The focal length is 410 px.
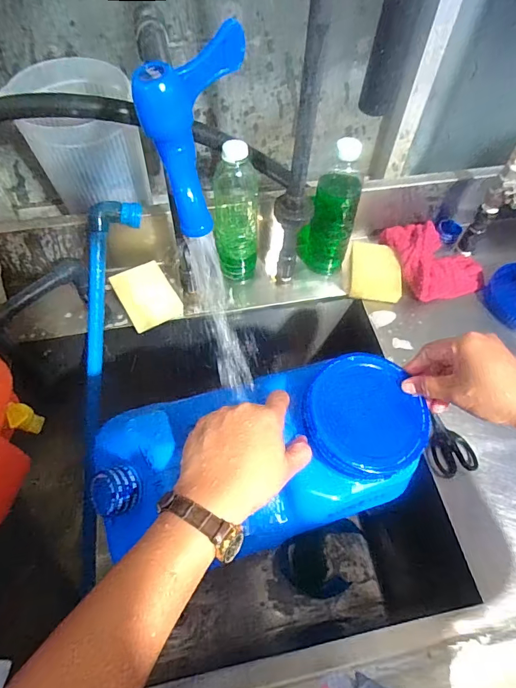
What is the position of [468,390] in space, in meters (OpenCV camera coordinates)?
(0.181, 0.040, 0.354)

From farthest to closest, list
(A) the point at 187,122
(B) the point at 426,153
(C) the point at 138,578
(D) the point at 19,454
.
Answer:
(B) the point at 426,153 > (D) the point at 19,454 > (C) the point at 138,578 > (A) the point at 187,122

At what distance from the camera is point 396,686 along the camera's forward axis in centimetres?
39.2

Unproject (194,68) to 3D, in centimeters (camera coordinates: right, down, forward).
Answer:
(-3.3, -14.6, 21.8)

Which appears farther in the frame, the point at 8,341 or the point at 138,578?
the point at 8,341

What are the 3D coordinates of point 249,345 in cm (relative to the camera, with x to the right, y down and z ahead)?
(-1.3, 0.2, 65.1)

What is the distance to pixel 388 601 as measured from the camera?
2.324 ft

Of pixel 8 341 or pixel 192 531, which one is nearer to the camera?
pixel 192 531

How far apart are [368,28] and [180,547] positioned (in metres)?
0.67

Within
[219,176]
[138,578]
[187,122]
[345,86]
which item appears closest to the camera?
[187,122]

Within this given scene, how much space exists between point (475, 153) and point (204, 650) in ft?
3.22

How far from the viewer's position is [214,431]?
0.33 meters

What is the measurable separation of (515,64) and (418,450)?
0.60m

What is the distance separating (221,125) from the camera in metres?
0.64

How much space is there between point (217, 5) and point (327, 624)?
932 millimetres

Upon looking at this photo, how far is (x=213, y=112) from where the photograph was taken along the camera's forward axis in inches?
24.68

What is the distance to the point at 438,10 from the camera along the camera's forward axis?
0.52 m

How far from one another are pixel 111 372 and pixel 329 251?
1.315 ft

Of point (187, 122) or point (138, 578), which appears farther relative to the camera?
point (138, 578)

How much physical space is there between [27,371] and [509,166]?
733 mm

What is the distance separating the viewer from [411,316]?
0.64 meters

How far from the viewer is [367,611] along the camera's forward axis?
716 mm

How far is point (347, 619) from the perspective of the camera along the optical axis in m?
0.70
